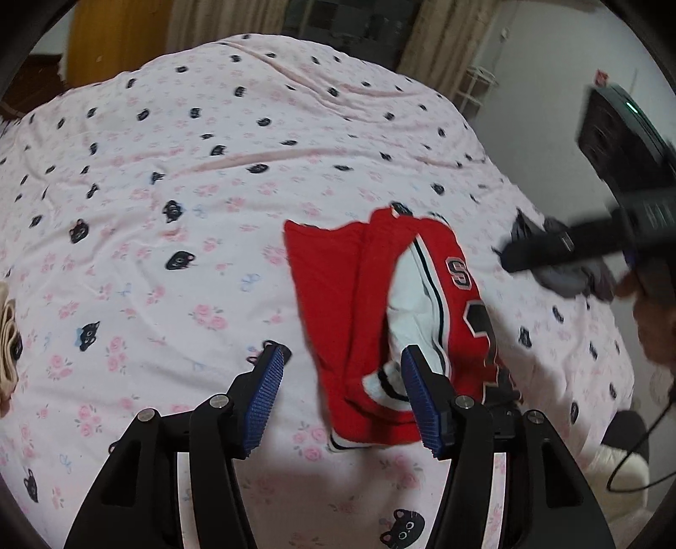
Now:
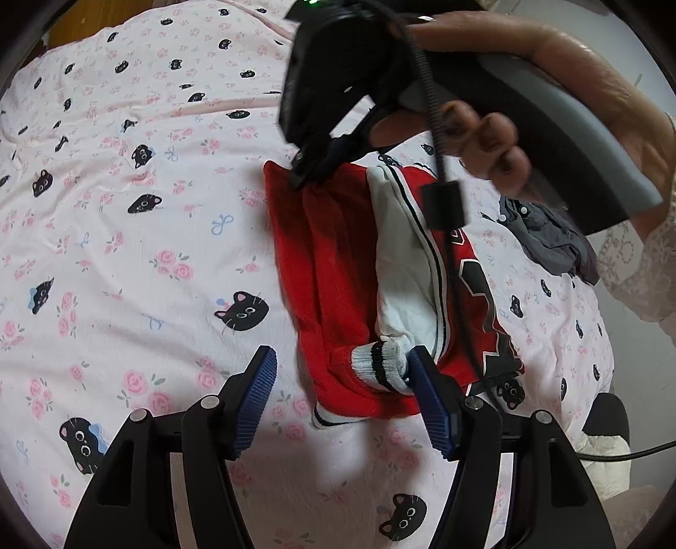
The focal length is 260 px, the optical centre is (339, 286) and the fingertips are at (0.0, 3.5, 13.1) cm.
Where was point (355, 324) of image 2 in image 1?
[369, 362]
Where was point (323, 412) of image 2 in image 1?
[338, 438]
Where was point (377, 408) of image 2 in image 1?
[385, 434]
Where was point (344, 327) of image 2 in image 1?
[358, 364]
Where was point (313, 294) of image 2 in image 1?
[331, 338]
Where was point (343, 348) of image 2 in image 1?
[357, 378]
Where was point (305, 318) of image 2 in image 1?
[324, 358]
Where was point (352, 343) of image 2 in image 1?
[365, 373]
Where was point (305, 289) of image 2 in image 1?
[324, 335]
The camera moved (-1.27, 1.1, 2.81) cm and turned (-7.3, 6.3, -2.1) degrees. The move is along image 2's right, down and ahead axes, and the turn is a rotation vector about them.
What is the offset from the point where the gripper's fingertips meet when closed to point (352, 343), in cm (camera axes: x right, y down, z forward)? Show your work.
Match in image 1: (365, 373)
Lens distortion: too large to triangulate
Depth: about 13.6 cm
Right of the camera = (x - centre x) * depth / focal length = (352 - 339) * 13.6 / 260 = 0.7 cm
Down from the camera = (y - centre y) * depth / focal length = (343 - 286) * 13.6 / 260 = 3.0 cm
From the fingertips = (right, down, depth) - fingertips = (0.7, 3.0, 13.6) - (0.0, 3.5, 13.1) = (0.7, -0.5, 0.5) cm
Would the fingertips close on that exact spot? maybe
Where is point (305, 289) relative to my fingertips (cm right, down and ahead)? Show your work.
Match in image 1: (324, 335)
Lens distortion: too large to triangulate
Depth: about 15.3 cm
Right of the camera = (x - centre x) * depth / focal length = (305 - 339) * 15.3 / 260 = -2.0 cm
Down from the camera = (y - centre y) * depth / focal length = (289 - 286) * 15.3 / 260 = 0.2 cm
From the fingertips = (right, down, depth) - fingertips = (-2.0, 0.2, 15.3) - (0.0, 3.5, 13.1) = (-2.0, -3.3, 2.2) cm
Would the fingertips close on that exact spot? no
